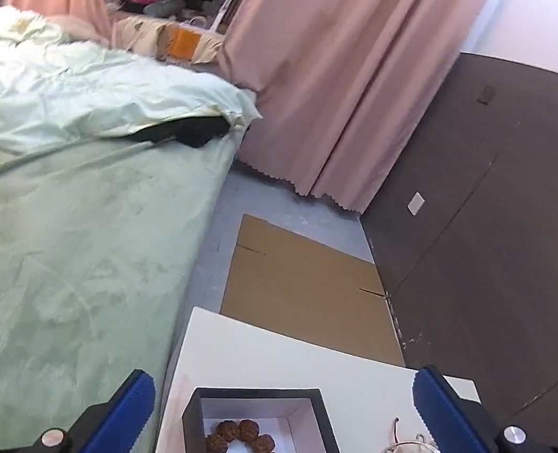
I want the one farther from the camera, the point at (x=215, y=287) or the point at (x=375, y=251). The point at (x=375, y=251).
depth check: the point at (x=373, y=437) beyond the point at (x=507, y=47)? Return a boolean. False
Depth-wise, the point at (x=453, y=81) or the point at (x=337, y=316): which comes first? The point at (x=337, y=316).
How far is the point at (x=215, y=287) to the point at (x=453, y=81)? About 152.8 centimetres.
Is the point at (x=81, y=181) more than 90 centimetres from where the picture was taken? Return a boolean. False
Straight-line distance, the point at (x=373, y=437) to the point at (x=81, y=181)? About 52.7 centimetres.
